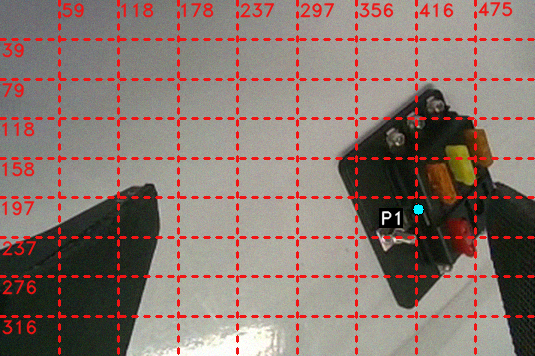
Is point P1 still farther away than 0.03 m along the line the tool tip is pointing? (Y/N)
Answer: Y
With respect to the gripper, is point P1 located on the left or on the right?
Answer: Point P1? right.
